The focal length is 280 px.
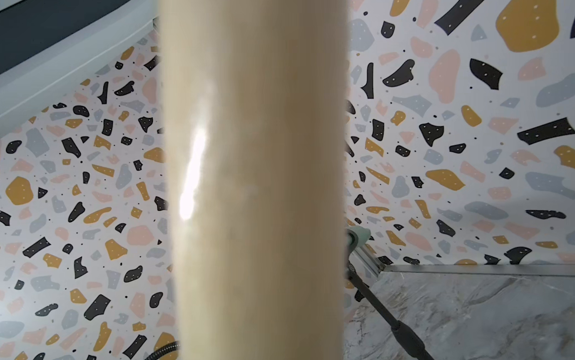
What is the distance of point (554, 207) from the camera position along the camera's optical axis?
445 mm

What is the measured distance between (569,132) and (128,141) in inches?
33.64

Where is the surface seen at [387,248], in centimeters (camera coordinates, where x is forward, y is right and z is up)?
(78.5, 26.9, -17.6)

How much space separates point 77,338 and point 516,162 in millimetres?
895

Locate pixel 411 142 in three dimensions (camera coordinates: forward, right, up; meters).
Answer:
(0.537, 0.223, 0.062)

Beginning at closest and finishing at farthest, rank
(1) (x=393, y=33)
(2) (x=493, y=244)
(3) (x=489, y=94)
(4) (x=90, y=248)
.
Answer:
1. (3) (x=489, y=94)
2. (1) (x=393, y=33)
3. (2) (x=493, y=244)
4. (4) (x=90, y=248)

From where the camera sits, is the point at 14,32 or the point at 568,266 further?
the point at 14,32

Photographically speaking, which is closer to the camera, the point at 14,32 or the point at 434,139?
the point at 434,139

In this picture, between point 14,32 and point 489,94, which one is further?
point 14,32

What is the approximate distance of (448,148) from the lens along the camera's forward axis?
19.56 inches

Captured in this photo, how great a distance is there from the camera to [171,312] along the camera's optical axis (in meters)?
0.66

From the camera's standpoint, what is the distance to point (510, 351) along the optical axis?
414 millimetres

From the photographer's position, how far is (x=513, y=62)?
0.38 meters

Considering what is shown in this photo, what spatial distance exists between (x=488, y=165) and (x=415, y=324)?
0.31 meters

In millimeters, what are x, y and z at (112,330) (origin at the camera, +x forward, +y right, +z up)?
(608, -411, -328)

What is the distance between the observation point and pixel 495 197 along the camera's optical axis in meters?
0.49

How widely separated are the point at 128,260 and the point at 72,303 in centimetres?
14.1

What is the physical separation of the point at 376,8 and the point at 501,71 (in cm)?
18.4

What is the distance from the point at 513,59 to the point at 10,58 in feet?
8.53

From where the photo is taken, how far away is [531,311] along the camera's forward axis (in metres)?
0.44

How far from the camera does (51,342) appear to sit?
56.2cm

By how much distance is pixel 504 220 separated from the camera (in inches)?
20.09

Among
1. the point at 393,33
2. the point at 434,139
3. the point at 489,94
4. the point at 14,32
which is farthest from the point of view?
the point at 14,32
